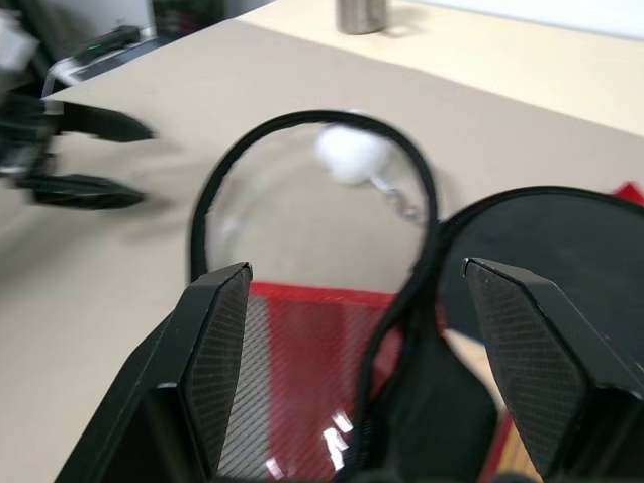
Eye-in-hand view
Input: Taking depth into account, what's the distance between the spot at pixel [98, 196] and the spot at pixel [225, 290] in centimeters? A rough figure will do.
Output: That's roughly 27 centimetres.
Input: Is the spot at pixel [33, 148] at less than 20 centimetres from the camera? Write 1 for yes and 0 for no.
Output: 0
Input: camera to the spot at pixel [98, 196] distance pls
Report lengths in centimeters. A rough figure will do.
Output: The depth is 30 centimetres.
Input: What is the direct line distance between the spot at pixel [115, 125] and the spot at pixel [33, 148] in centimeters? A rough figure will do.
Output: About 6 centimetres.
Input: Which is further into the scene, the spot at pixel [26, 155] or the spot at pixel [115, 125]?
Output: The spot at pixel [115, 125], I'd say.
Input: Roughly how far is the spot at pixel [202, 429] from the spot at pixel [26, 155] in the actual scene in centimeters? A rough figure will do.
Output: About 28 centimetres, straight-line.
